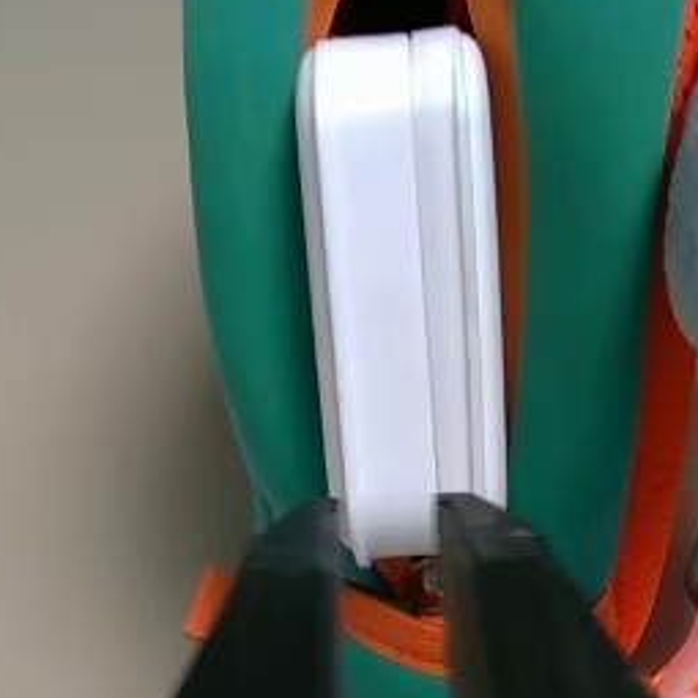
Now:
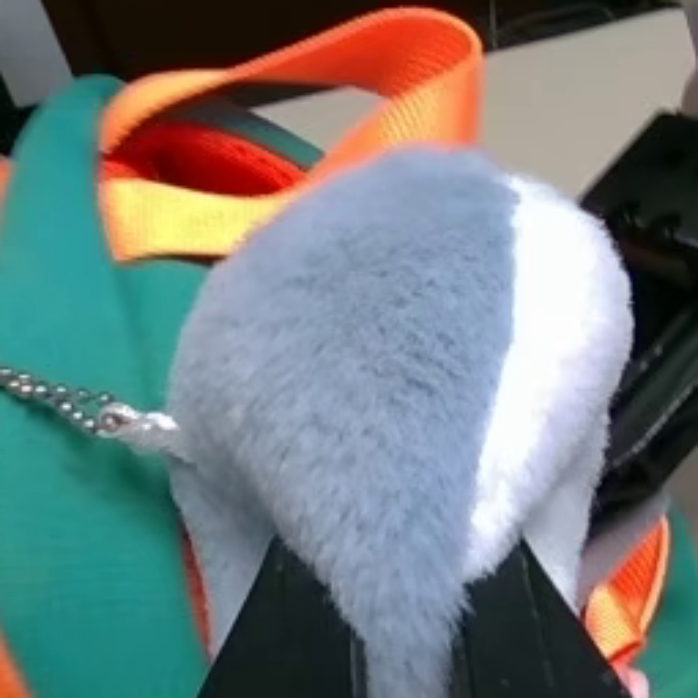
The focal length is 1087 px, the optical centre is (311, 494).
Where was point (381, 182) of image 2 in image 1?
out of view
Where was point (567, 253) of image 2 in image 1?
out of view
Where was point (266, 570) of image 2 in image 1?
on the gripper
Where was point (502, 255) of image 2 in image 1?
out of view
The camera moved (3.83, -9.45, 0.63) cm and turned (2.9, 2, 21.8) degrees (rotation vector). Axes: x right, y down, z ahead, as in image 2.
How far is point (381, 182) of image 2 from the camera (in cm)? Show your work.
In image 1: out of view, so can't triangulate
Depth ≈ 13.1 cm
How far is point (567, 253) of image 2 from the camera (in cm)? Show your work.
In image 1: out of view, so can't triangulate
Depth ≈ 12.4 cm
